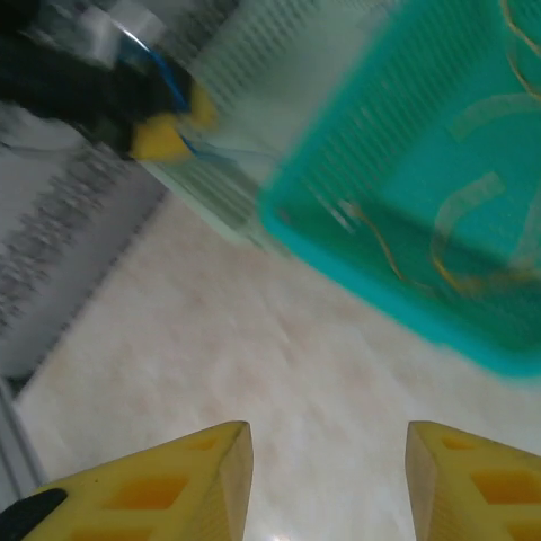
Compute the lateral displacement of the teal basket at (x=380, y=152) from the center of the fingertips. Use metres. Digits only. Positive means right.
0.051
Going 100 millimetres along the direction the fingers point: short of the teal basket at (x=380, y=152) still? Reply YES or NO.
YES
